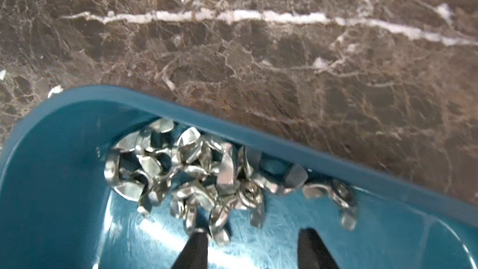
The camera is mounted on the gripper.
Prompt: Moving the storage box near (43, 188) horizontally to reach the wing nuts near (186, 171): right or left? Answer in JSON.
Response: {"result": "right"}

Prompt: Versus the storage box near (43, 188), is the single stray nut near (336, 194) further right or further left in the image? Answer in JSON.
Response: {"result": "right"}

